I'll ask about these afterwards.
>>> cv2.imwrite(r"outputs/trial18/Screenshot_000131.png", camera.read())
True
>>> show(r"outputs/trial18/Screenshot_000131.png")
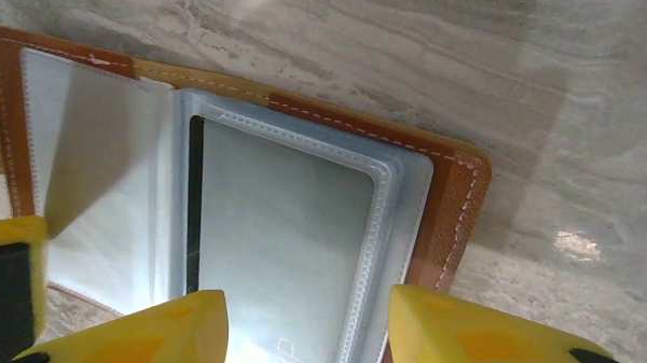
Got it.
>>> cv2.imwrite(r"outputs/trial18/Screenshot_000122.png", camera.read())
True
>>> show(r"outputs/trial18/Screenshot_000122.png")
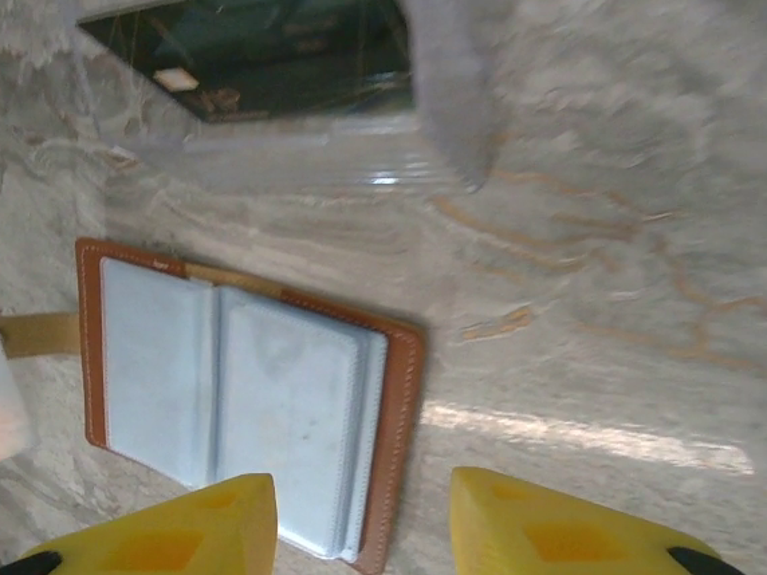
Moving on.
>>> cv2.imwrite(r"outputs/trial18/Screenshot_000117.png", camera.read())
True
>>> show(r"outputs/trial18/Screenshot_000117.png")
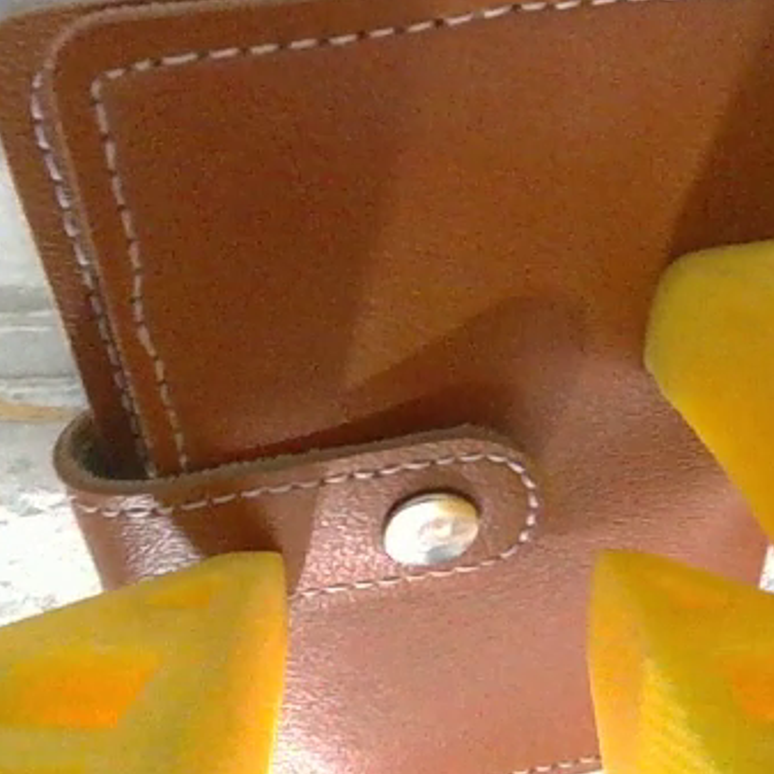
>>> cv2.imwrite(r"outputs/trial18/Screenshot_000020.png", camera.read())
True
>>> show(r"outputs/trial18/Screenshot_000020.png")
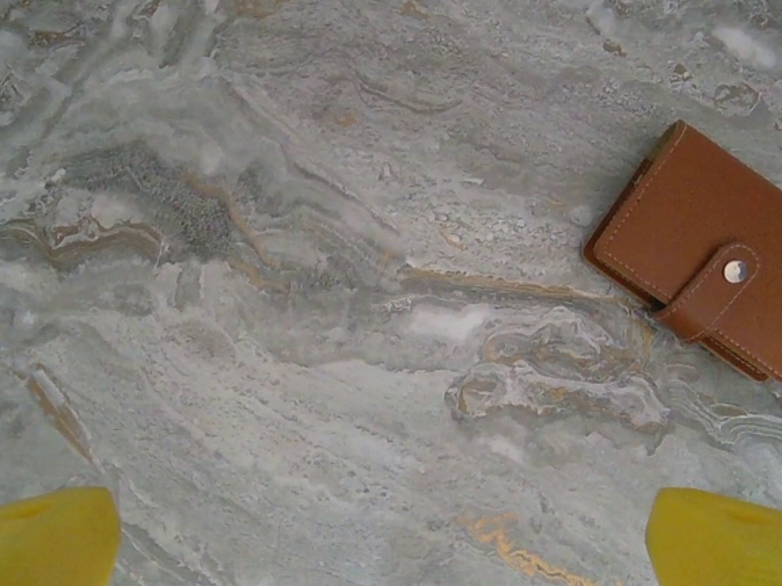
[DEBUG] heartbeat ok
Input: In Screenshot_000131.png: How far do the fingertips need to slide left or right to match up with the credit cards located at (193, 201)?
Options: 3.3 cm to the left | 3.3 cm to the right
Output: 3.3 cm to the left
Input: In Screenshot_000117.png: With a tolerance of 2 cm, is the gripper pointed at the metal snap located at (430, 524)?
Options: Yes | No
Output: Yes
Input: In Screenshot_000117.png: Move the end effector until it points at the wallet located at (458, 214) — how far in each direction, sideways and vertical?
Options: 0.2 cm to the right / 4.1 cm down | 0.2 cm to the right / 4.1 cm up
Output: 0.2 cm to the right / 4.1 cm up
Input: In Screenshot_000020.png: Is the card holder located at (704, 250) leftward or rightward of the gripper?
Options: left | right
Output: right
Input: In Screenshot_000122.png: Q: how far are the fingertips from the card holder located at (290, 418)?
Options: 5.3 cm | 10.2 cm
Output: 10.2 cm
